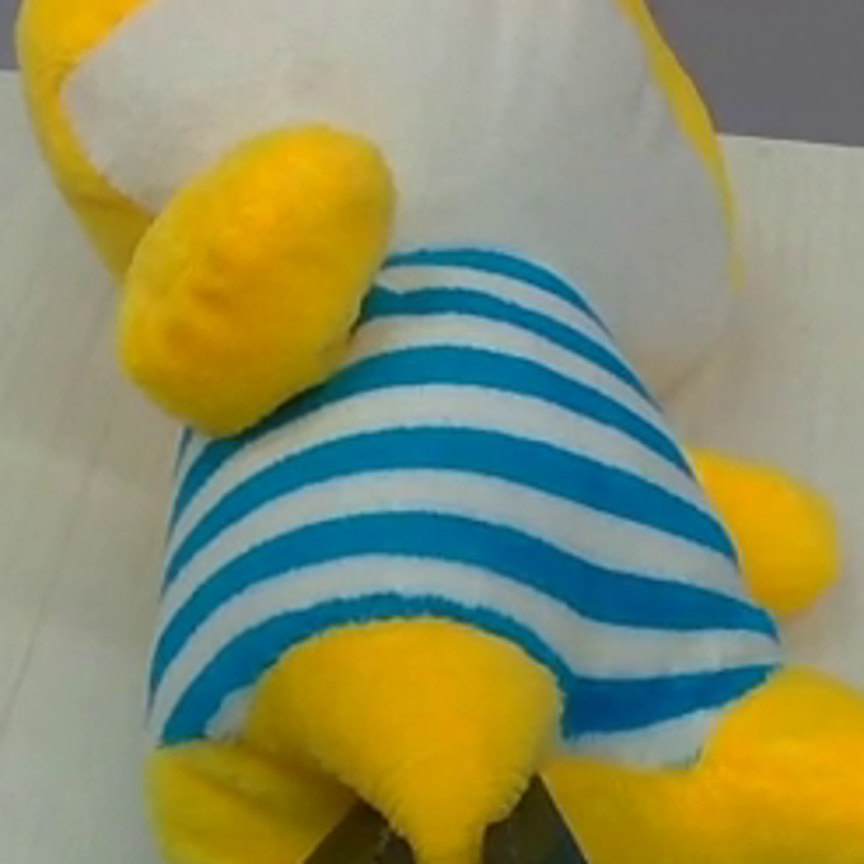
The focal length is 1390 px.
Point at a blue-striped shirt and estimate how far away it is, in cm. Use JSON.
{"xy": [487, 477], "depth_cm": 15.4}
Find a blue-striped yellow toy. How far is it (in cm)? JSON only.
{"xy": [379, 138], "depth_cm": 17.1}
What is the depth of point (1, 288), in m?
0.259
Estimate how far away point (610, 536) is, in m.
0.156
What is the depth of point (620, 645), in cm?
15.1
